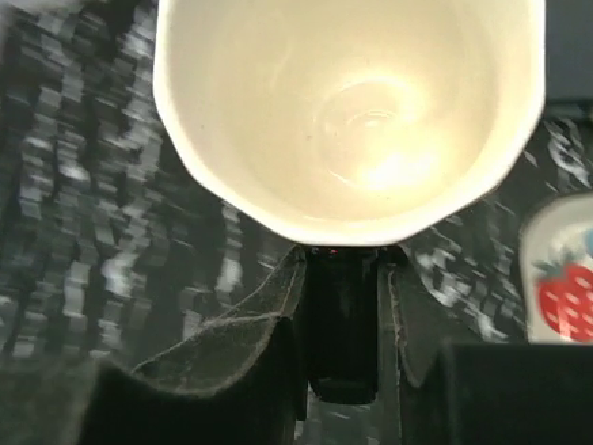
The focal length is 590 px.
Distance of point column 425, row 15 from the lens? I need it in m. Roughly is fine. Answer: 0.13 meters
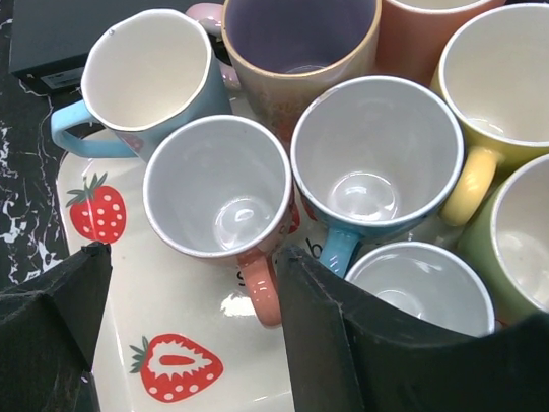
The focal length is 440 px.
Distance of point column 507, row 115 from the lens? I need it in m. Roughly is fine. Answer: 0.28 meters
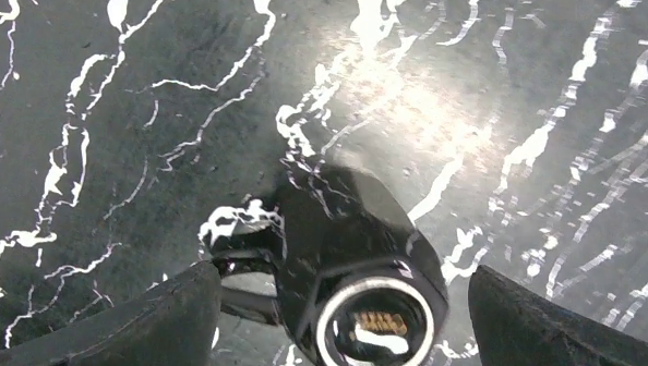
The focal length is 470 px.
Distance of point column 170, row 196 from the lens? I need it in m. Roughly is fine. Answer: 0.27 meters
